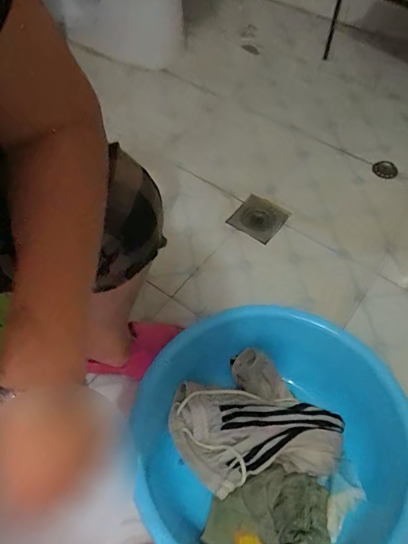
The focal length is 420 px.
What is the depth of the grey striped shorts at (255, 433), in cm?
63.5
